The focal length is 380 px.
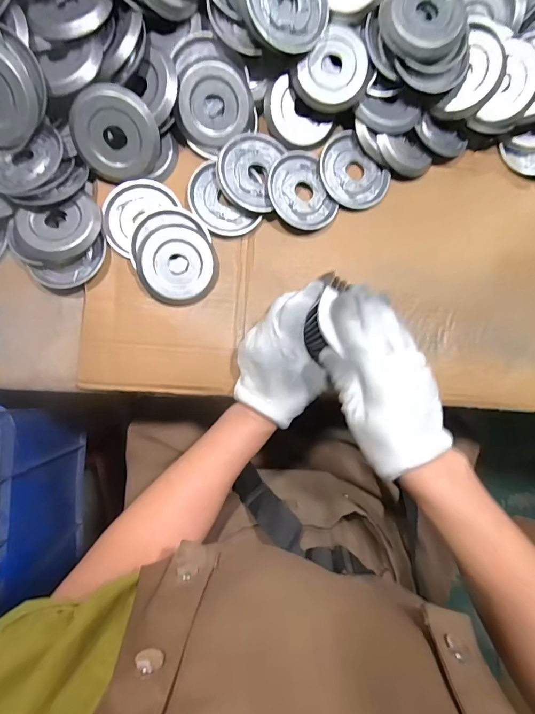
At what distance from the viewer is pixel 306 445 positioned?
0.524 meters

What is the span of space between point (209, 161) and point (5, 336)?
0.295 m

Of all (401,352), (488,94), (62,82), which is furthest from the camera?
(488,94)

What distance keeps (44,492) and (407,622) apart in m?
0.484

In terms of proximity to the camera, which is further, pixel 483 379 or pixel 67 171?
pixel 483 379

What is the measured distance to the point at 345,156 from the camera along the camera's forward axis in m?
0.441

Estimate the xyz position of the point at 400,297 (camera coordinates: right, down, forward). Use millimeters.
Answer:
(157, -70, 449)

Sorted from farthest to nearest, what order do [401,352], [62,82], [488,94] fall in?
[488,94], [62,82], [401,352]

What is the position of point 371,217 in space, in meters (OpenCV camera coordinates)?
(0.123, -0.165, 0.450)

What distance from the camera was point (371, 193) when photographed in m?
0.450

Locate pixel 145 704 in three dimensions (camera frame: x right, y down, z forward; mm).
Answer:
(-57, 162, 177)

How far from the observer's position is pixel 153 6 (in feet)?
1.238

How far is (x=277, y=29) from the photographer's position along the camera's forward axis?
0.379m

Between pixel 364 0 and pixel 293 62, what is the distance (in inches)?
3.69

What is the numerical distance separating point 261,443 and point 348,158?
33.7 cm

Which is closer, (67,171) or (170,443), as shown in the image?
(67,171)

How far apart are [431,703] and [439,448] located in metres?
0.177

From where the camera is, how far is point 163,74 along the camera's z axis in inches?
15.10

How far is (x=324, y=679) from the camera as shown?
19.4cm

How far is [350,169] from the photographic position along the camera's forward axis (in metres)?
0.444

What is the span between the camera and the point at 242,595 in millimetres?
244

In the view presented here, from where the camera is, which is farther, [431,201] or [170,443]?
[170,443]

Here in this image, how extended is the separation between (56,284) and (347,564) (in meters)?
0.405
